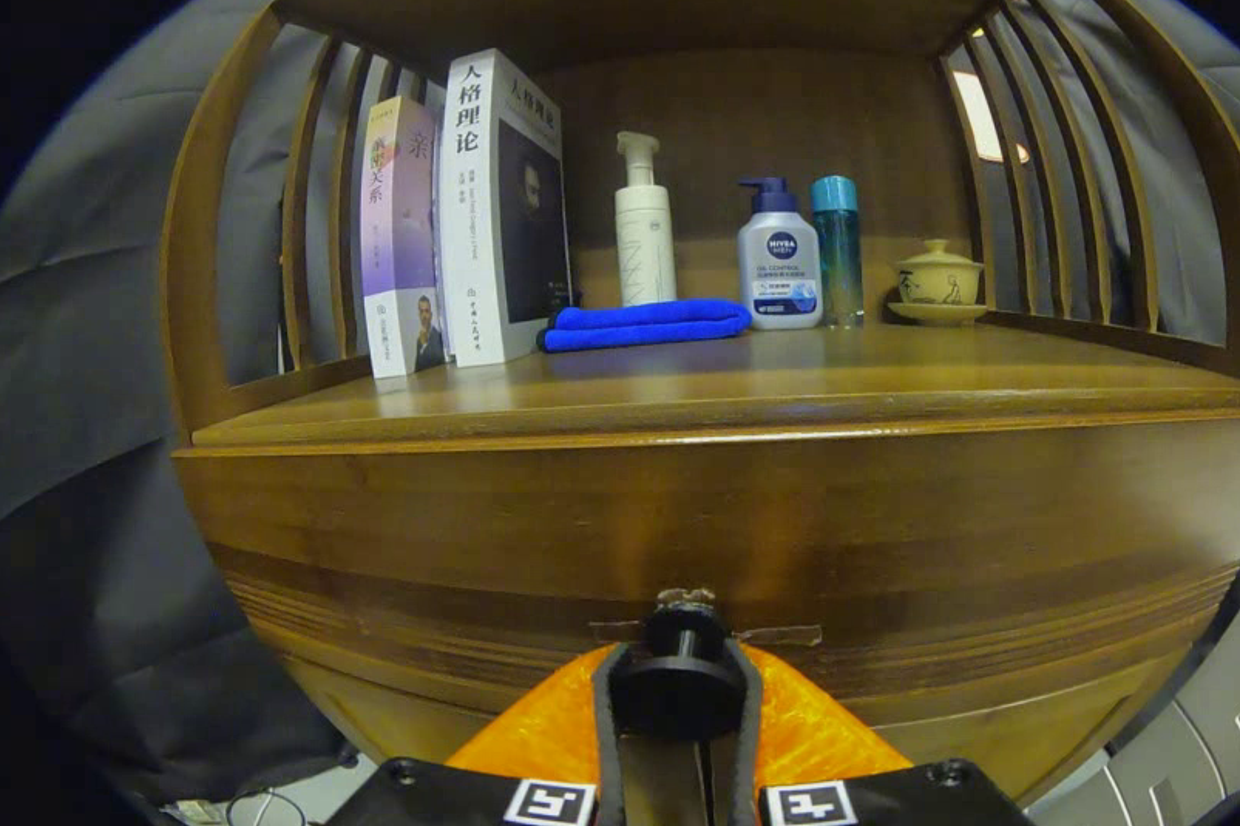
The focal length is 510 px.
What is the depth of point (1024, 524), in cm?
13.2
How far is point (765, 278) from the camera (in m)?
0.348
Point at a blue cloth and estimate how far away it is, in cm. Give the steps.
Location: (681, 320)
Endpoints: (544, 331), (749, 317)
Apparent span = √((749 - 544)² + (331 - 317)²) = 205 px
True span ≈ 13.3 cm
Distance = focal length × true span / apparent span = 510 × 13.3 / 205 = 33.1 cm
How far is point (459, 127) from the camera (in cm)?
23.3
